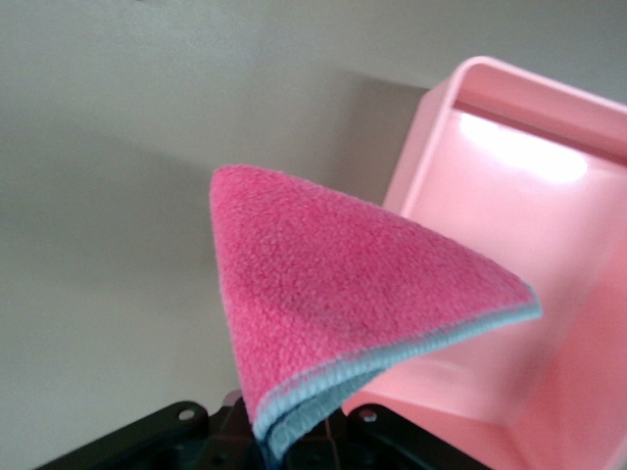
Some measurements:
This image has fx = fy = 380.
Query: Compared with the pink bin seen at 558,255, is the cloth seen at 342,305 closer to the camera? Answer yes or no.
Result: yes
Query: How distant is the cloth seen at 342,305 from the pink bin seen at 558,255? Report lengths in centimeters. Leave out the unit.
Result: 32.9
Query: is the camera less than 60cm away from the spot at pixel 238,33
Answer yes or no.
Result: yes
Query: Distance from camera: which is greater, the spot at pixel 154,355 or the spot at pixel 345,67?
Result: spot at pixel 154,355
